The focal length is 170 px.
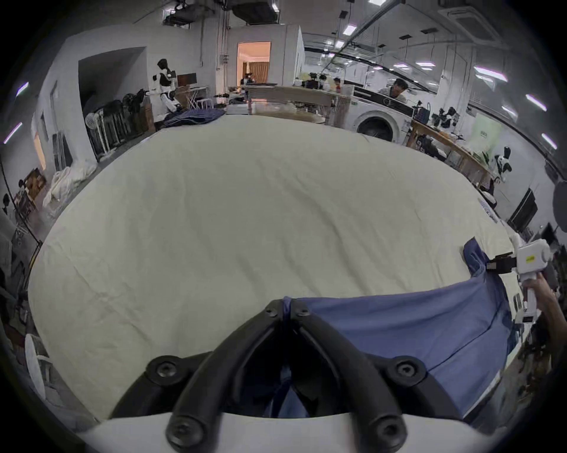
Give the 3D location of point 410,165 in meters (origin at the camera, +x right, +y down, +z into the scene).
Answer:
(0.532, -0.257, 0.543)

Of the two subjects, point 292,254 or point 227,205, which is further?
point 227,205

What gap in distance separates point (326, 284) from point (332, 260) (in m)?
0.04

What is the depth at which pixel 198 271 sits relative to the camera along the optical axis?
18.7 cm

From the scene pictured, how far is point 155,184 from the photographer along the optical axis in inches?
11.32

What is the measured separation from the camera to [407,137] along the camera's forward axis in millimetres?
1115

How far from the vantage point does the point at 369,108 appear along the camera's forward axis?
3.315ft

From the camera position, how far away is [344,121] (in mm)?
1171

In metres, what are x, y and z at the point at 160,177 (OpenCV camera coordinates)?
(-0.281, -0.112, 0.306)

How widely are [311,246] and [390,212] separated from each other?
0.21 metres

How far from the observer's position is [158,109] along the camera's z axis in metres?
2.79

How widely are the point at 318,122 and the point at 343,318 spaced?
1.66 metres

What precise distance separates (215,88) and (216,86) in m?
0.06

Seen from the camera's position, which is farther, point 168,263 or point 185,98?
point 185,98

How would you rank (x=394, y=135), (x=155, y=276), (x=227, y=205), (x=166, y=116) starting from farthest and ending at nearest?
(x=166, y=116) → (x=394, y=135) → (x=227, y=205) → (x=155, y=276)

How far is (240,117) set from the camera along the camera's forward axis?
710 millimetres

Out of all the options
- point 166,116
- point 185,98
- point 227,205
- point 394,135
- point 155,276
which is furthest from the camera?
point 185,98

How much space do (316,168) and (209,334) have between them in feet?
1.26

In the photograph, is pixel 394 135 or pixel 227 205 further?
pixel 394 135

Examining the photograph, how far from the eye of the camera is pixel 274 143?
471 mm

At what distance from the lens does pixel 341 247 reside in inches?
9.37

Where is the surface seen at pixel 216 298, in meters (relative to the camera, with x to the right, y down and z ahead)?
(-0.076, 0.081, 0.169)

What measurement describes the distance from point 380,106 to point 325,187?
128.5 cm
